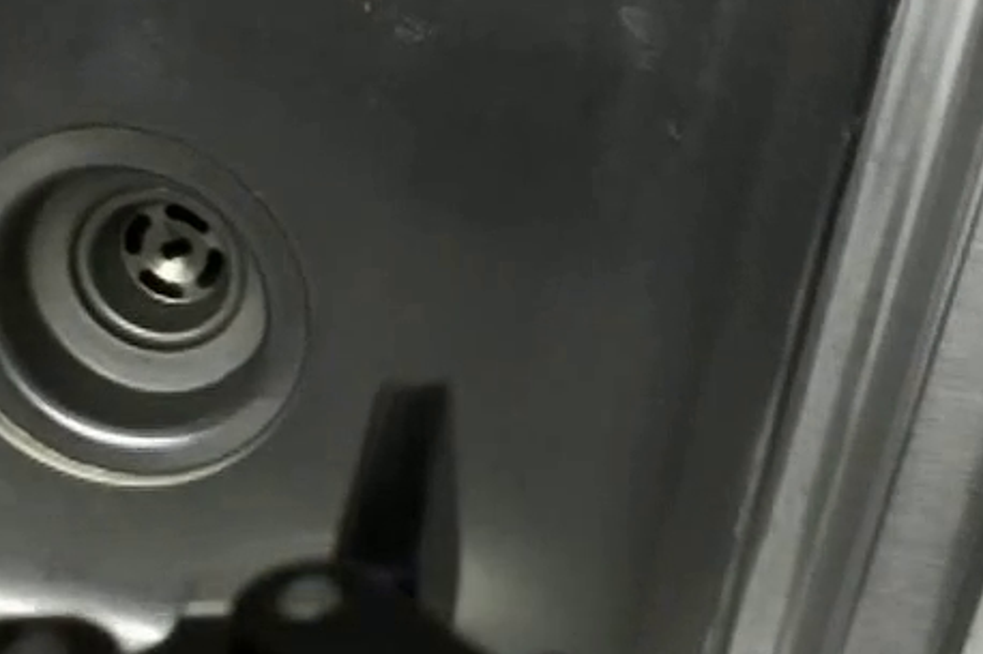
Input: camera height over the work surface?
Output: Approximately 298 millimeters
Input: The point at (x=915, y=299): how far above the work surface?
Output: Approximately 0 millimeters
